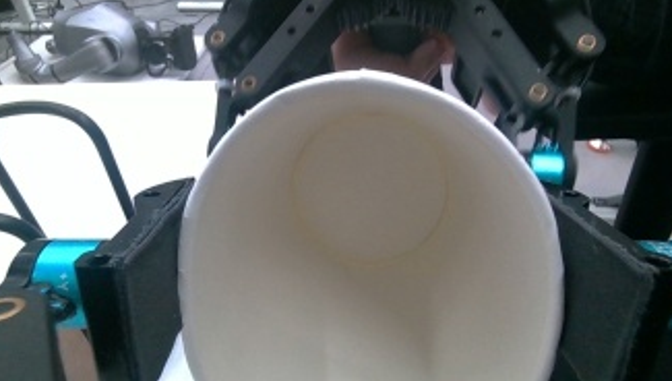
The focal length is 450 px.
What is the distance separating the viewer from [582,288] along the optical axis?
0.262 feet

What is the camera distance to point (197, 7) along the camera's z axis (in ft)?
8.278

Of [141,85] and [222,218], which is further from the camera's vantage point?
[141,85]

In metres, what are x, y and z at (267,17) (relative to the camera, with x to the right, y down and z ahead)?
(-0.025, -0.063, 0.165)

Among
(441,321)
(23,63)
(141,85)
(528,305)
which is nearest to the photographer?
(528,305)

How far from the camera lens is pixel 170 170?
1.271 ft

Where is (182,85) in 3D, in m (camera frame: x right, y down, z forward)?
(-0.178, -0.121, 0.515)

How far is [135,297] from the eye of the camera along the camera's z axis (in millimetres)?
71

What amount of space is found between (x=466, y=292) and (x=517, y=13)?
0.096 meters

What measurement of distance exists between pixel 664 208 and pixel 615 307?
0.425 metres

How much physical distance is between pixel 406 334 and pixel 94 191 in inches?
13.04

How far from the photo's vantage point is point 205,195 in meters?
0.082

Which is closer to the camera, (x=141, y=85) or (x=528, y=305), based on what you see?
(x=528, y=305)

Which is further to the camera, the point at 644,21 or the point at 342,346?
the point at 644,21

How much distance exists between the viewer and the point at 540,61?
146 mm

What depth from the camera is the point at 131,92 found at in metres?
0.502

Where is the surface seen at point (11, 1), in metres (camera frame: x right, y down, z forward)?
(-1.572, -0.916, 2.101)

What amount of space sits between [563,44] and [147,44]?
6.134 ft

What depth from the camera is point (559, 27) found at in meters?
0.139

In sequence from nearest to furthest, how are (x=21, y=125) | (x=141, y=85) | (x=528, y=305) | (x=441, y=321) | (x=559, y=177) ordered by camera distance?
(x=528, y=305) → (x=441, y=321) → (x=559, y=177) → (x=21, y=125) → (x=141, y=85)

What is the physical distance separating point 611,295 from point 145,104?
1.605ft

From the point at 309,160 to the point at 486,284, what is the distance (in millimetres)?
61

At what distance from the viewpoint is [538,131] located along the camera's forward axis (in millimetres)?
143
